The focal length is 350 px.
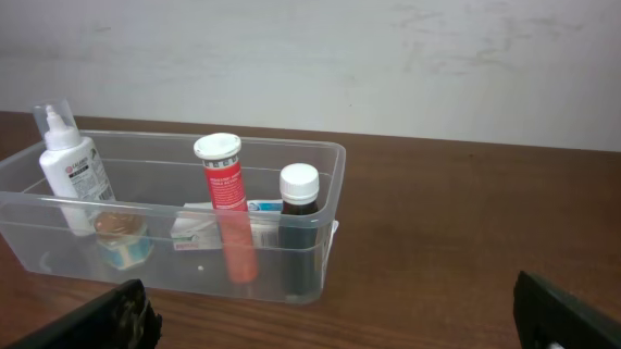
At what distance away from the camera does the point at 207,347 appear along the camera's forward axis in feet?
0.914

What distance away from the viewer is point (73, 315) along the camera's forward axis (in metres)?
0.071

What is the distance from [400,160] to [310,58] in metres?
0.228

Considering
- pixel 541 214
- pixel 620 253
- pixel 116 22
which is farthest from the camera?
pixel 116 22

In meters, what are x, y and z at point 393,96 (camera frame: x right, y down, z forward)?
(0.140, -0.133, 0.592)

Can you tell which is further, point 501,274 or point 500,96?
point 500,96

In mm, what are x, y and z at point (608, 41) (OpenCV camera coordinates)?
(428, -191, 491)

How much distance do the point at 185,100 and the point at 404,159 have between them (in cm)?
42.4

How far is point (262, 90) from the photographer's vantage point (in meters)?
0.636

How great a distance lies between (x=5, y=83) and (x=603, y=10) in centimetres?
108.0

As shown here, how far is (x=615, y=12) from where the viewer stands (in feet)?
1.553

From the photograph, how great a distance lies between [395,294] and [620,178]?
40.6 cm

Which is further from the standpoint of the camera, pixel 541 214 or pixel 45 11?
pixel 45 11

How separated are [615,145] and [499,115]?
0.616 feet

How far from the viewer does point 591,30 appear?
490mm

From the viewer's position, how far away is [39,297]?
1.066 feet

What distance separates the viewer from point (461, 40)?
1.741ft

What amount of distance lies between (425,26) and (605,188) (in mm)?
336

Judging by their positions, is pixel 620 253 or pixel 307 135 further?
pixel 307 135

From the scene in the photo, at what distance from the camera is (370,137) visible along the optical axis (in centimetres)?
61.9

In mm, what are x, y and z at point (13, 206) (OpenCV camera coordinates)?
(-246, 26, 294)

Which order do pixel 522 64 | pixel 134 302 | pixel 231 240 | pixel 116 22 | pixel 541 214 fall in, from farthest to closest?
pixel 116 22, pixel 522 64, pixel 541 214, pixel 231 240, pixel 134 302

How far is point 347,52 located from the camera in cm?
57.4
